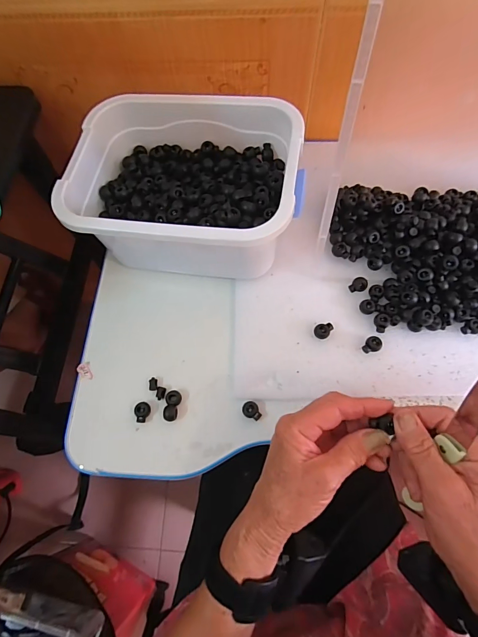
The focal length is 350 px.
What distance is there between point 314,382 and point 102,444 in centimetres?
24.3

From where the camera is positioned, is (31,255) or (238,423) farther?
(31,255)

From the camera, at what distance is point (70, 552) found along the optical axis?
798 mm

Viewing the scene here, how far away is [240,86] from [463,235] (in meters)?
0.343

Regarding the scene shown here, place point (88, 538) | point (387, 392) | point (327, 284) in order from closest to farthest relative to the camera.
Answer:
point (387, 392) < point (327, 284) < point (88, 538)

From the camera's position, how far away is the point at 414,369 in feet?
1.287

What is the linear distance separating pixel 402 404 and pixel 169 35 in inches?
19.96

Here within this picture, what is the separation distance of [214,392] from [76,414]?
160 millimetres

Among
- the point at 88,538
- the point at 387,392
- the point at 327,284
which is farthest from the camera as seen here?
the point at 88,538

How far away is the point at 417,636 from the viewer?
37.3cm

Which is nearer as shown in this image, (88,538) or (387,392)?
(387,392)

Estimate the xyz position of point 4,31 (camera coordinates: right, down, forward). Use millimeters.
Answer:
(-282, -345, 421)

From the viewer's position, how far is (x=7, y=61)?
1.479 ft

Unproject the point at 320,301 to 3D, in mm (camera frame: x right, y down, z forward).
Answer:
(99, -20, 425)

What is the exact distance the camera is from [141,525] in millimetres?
928

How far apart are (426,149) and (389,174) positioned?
4.9 cm

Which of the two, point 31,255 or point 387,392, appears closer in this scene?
point 387,392

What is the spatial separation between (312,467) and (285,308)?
0.203 metres

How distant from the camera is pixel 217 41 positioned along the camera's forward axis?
42.2 cm

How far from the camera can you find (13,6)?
398 mm

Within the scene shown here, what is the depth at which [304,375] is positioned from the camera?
39.6 centimetres

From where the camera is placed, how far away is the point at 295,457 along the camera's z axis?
0.898ft

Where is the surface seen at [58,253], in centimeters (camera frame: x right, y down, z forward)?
(-30.7, -11.0, 59.6)
